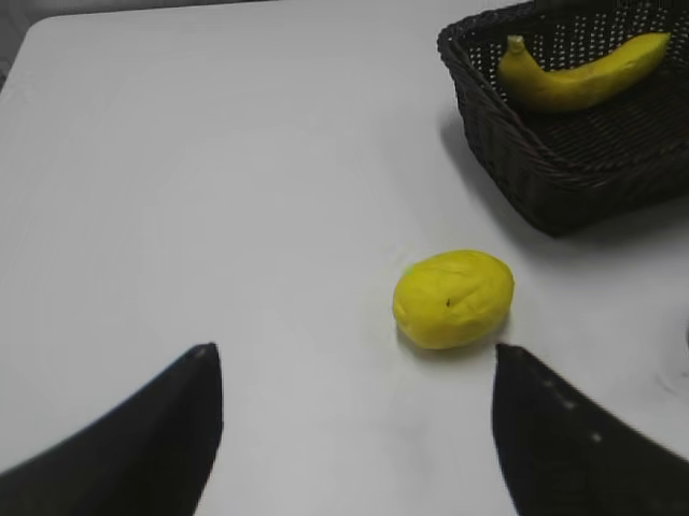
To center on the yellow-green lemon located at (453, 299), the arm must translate right.
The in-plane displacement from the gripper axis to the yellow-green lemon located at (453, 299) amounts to 6.3cm to the right and 7.7cm down.
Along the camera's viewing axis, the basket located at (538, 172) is 34.7cm out.
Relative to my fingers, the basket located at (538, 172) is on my right.
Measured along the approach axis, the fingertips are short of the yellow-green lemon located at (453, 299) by 19.8cm.
